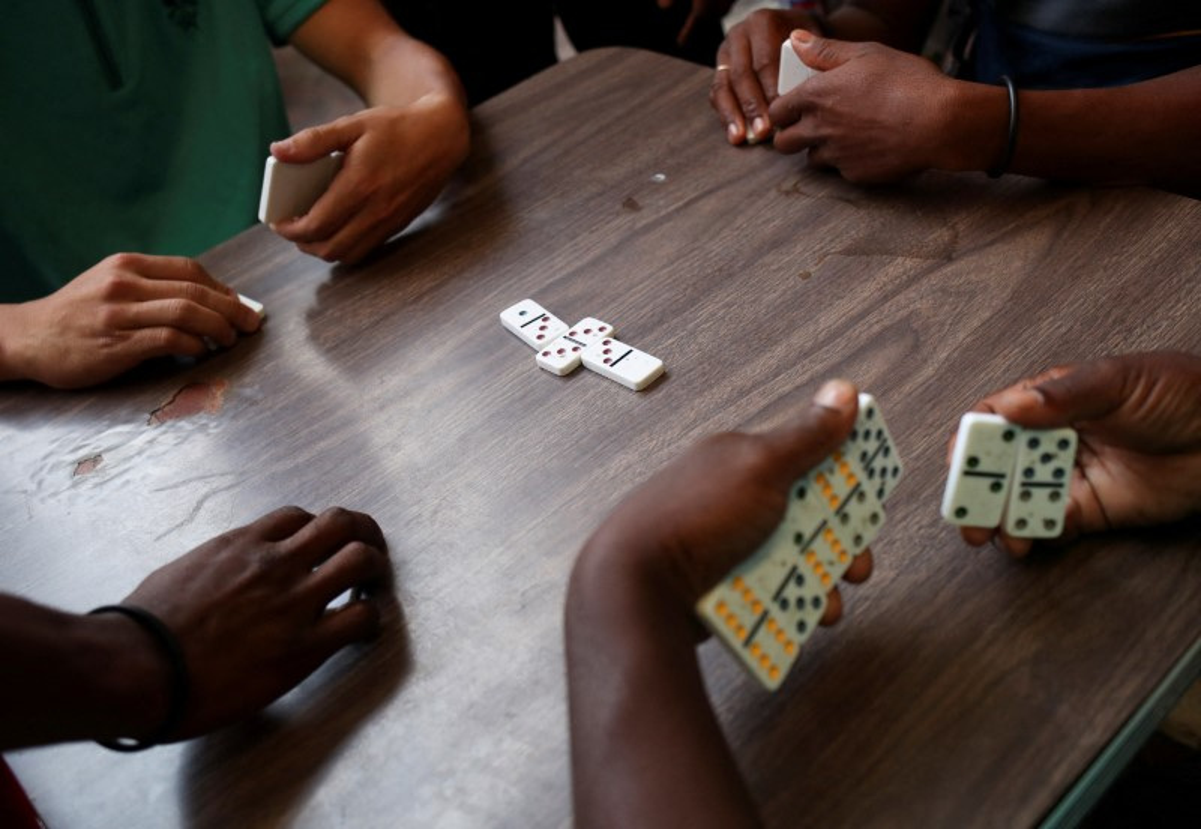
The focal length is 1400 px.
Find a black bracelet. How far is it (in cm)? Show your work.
Location: (176, 676)
Opposite edges: (147, 610), (159, 742)
Size in pixels = sqrt((159 - 147)^2 + (742 - 610)^2) = 133 px
Physical size: about 6.3 cm
Depth = focal length * physical size / size in pixels = 1400 * 6.3 / 133 = 66.3 cm
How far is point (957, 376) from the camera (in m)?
0.780
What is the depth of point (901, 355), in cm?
80.3
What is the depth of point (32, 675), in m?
0.619
